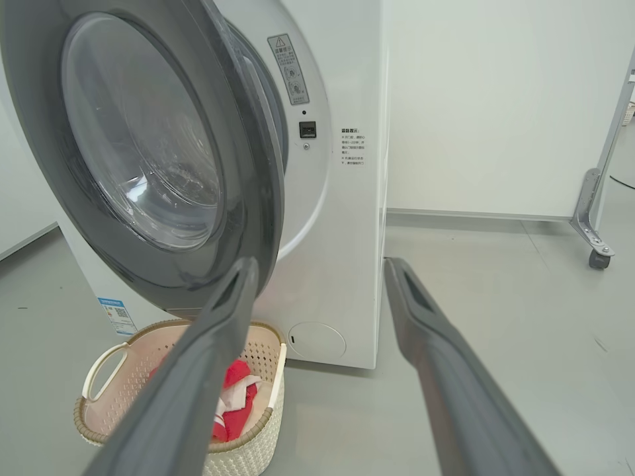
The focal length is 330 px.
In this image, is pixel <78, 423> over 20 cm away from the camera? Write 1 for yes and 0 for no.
1
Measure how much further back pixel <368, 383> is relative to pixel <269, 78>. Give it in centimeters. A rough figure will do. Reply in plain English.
The gap is 22 cm.
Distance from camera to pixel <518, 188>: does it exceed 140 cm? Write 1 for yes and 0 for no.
0
